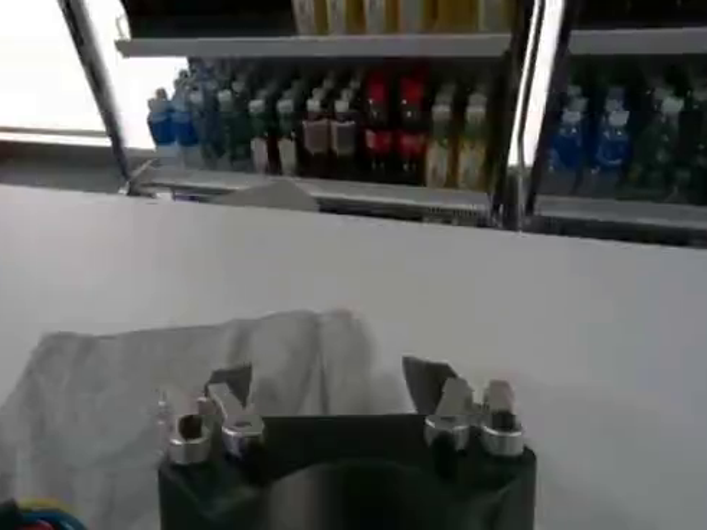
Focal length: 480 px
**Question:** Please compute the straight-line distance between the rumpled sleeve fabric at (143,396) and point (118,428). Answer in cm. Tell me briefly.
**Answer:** The 3D distance between the rumpled sleeve fabric at (143,396) and point (118,428) comes to 1.9 centimeters.

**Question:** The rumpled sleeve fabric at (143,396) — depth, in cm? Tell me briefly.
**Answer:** Along the camera's viewing axis, the rumpled sleeve fabric at (143,396) is 22.6 centimeters out.

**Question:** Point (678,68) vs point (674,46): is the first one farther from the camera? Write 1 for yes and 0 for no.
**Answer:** 1

